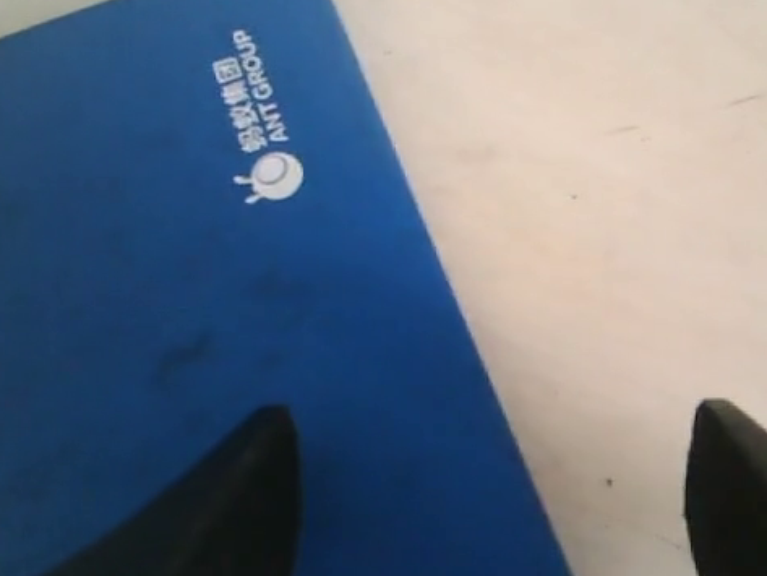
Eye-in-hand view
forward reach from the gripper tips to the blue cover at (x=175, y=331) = 0.015 metres
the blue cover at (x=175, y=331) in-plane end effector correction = 0.052 metres left and 0.016 metres up
